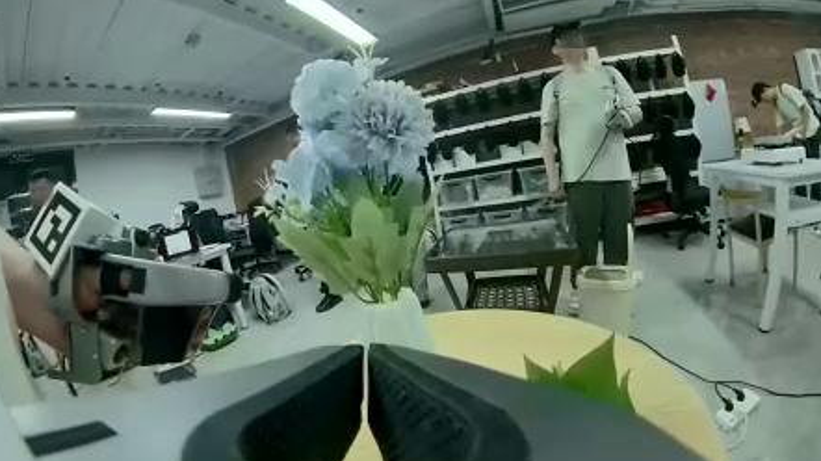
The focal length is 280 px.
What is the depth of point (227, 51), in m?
2.802
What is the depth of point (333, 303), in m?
2.559
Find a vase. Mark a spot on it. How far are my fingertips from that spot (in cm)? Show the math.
Where the fingertips would meet: at (354, 344), depth ≈ 10.7 cm
Vase: at (394, 324), depth ≈ 19.7 cm
Forward = object depth - fingertip depth = 19.7 - 10.7 = 9.0 cm
Right of the fingertips ≈ 2.3 cm
Down from the fingertips ≈ 2.9 cm
Straight-line distance = √(forward² + right² + down²) = √(9.0² + 2.3² + 2.9²) = 9.7 cm
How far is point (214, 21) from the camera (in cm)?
221.8
